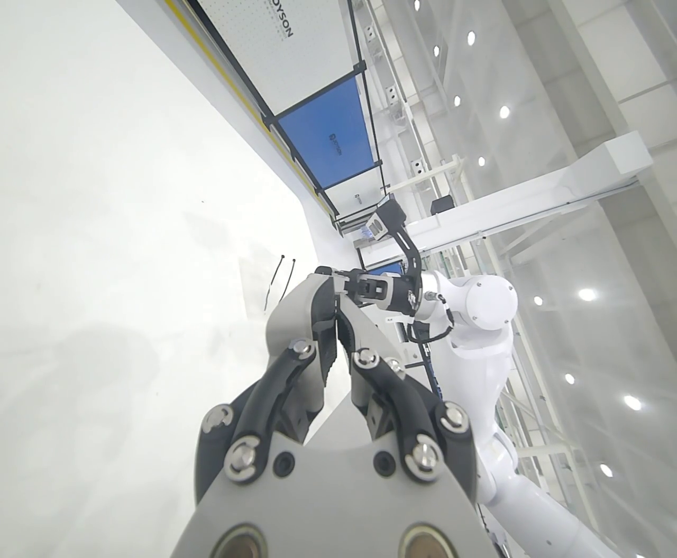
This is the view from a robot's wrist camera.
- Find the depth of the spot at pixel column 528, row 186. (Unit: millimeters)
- Somewhere near 2409 millimeters.
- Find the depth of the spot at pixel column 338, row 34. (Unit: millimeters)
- Somewhere near 1606 millimeters.
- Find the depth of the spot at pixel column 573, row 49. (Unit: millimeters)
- Somewhere near 1917 millimeters.
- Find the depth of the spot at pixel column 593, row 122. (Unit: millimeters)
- Somewhere near 2007 millimeters.
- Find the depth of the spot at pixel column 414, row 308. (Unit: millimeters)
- Somewhere near 307 millimeters.
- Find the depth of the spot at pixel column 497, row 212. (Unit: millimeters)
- Somewhere near 2583 millimeters.
